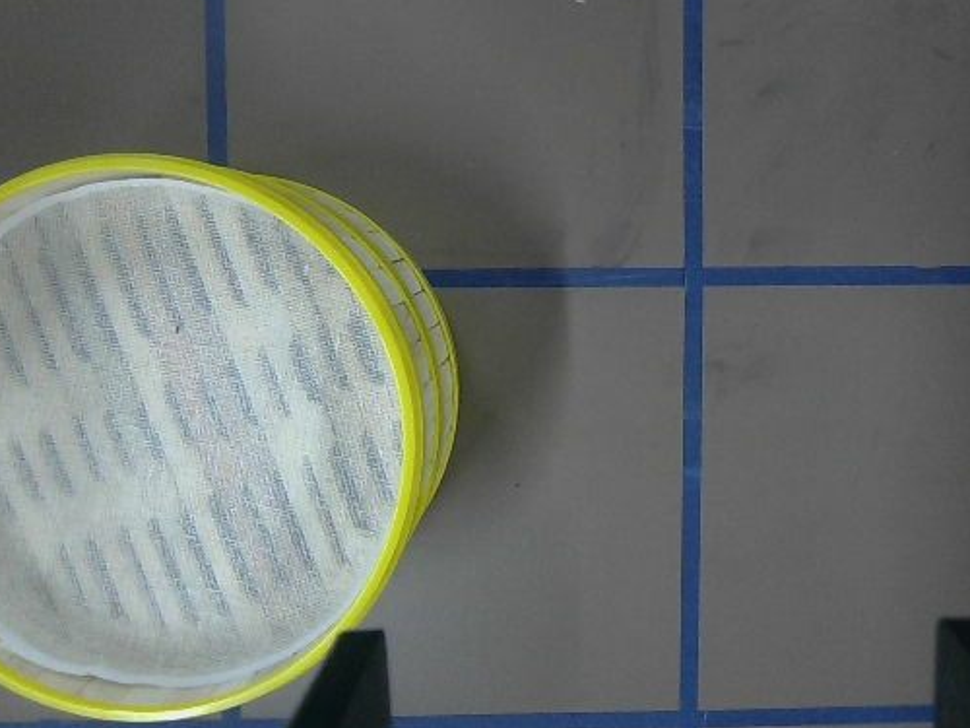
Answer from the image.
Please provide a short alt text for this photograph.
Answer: A round, yellow-rimmed container with a pale fabric-like top rests on a grey surface marked with blue lines.
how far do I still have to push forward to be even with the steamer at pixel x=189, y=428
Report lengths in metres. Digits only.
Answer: 0.22
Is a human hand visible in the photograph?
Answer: No, none is visible.
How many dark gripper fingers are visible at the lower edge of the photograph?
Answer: Two gripper fingers.
